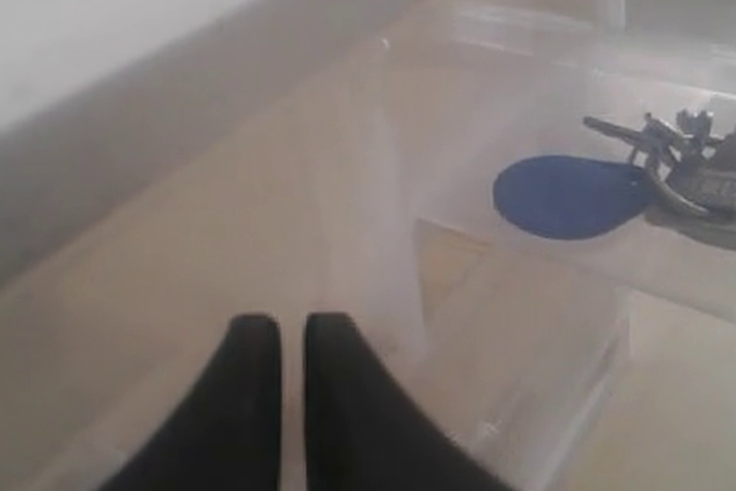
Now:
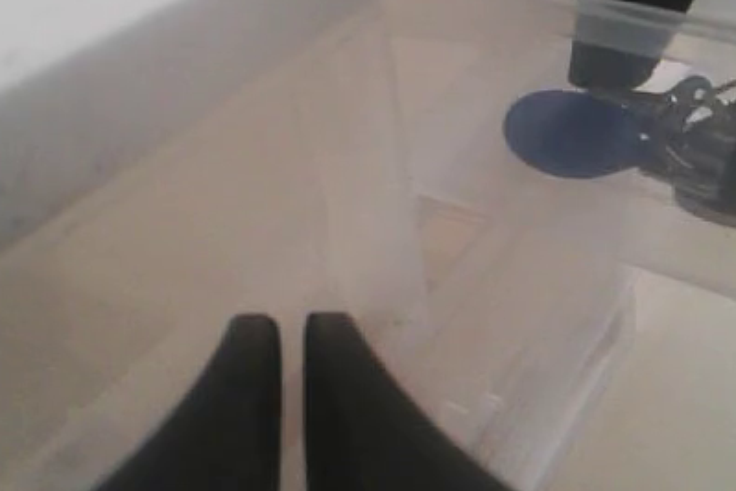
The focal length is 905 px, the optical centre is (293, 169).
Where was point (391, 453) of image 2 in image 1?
on the gripper
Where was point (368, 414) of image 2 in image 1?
on the gripper
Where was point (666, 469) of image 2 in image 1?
out of view
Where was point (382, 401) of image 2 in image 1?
on the gripper
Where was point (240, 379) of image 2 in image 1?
on the gripper
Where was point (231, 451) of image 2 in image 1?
on the gripper
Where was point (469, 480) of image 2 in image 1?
on the gripper
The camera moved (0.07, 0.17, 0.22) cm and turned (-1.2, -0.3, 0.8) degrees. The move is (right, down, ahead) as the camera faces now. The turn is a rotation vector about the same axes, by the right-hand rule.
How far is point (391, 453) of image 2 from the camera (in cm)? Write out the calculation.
Same point in image 1: it moves with the camera, so can't triangulate
Estimated depth ~ 7.7 cm
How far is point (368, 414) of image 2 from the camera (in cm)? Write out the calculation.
Same point in image 1: it moves with the camera, so can't triangulate
Estimated depth ~ 8.5 cm
